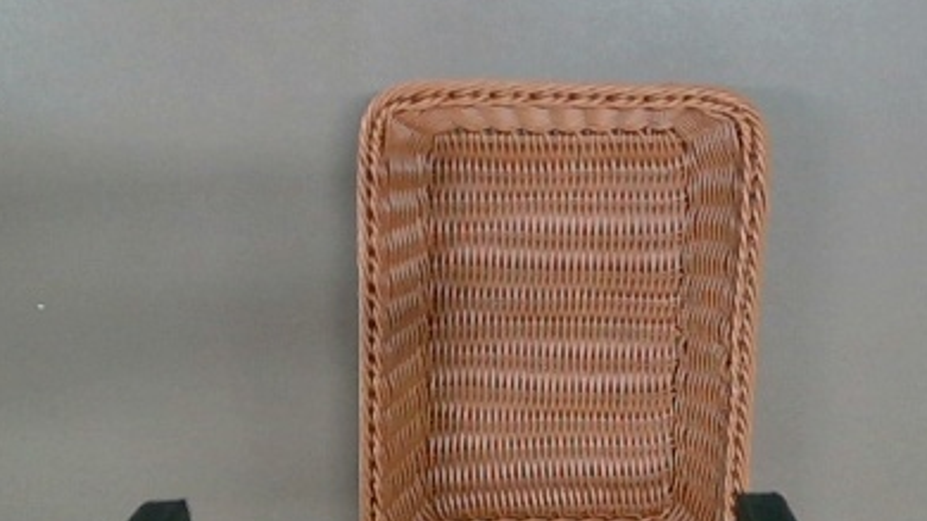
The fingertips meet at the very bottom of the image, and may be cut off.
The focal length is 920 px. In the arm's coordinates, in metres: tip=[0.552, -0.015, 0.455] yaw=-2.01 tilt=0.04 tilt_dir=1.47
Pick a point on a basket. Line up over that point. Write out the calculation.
Basket: pixel (559, 239)
Where the gripper would land: (531, 180)
Offset right in the picture ≈ 0.018 m
Offset up in the picture ≈ -0.039 m
Picture right, in the arm's axes = (cos(yaw), sin(yaw)) = (cos(-2.01), sin(-2.01)) = (-0.425, -0.905)
Picture up, in the arm's axes = (-sin(yaw), cos(yaw)) = (0.905, -0.425)
Move = offset right · picture right + offset up · picture up = 0.018 · (-0.425, -0.905) + (-0.039) · (0.905, -0.425) = (-0.043, 0.000) m
New position = tip + move = (0.552, -0.015) + (-0.043, 0.000) = (0.509, -0.015) m
Distance to move = √((-0.043)² + 0.000²) = 0.043 m
Lined up to begin with (within 0.02 m)? 0.043 ≥ 0.02, so no
